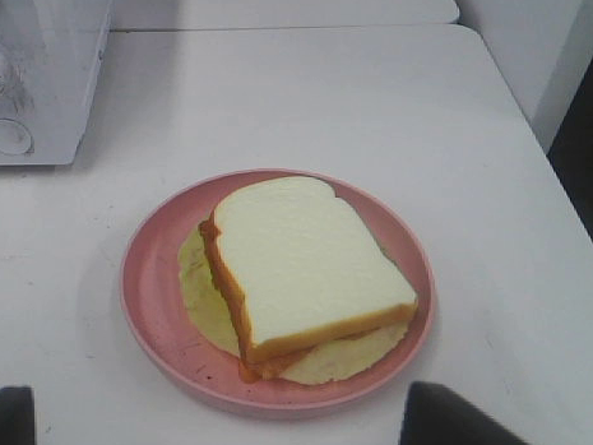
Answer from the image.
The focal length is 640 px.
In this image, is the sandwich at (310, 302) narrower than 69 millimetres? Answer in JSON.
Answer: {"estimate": false}
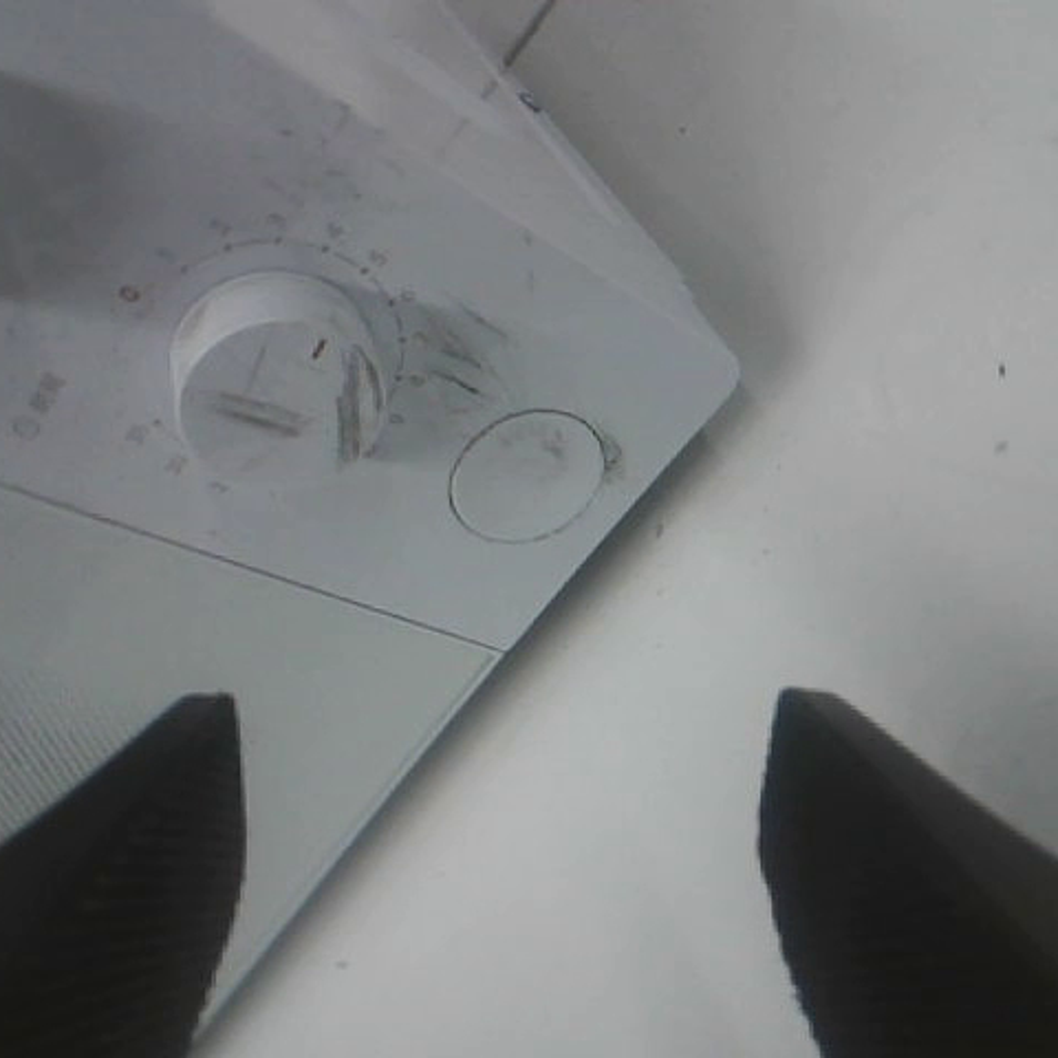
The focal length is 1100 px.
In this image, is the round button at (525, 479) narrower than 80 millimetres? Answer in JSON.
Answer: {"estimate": true}
